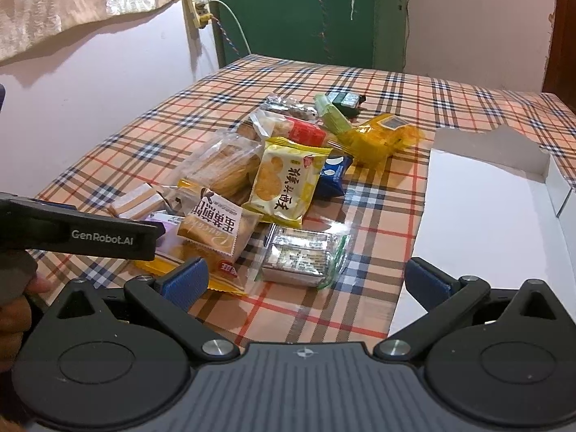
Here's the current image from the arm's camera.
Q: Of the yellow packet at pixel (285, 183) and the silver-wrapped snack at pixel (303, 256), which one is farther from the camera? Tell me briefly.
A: That would be the yellow packet.
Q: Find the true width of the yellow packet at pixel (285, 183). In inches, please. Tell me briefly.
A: I'd estimate 2.3 inches.
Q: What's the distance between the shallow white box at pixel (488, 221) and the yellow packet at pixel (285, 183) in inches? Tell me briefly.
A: roughly 7.9 inches
